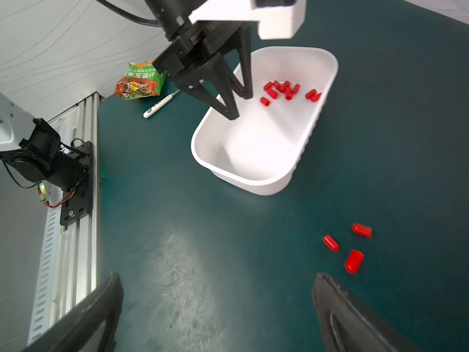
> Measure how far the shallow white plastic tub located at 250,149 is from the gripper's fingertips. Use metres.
0.293
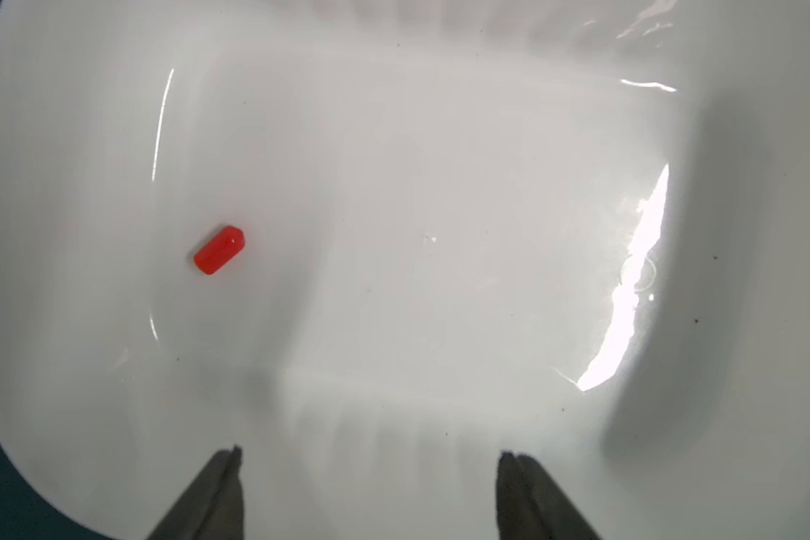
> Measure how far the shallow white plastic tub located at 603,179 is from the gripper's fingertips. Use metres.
0.130
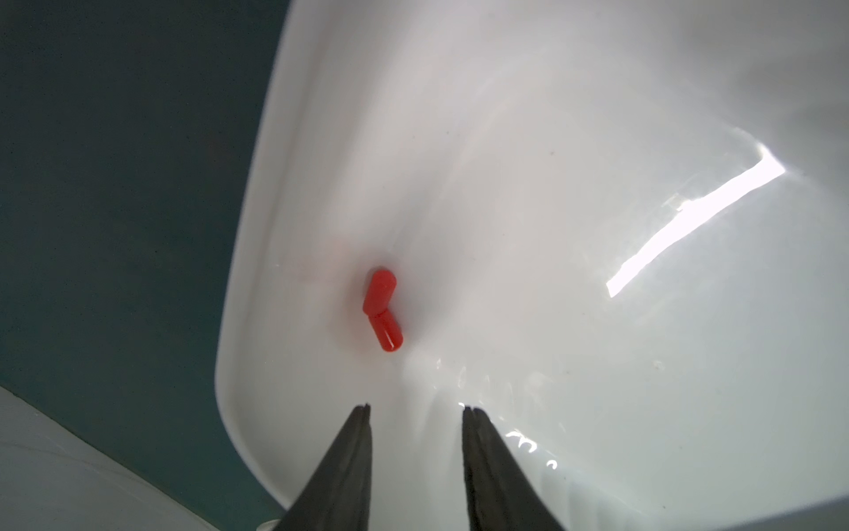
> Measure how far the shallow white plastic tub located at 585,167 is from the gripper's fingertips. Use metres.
0.089
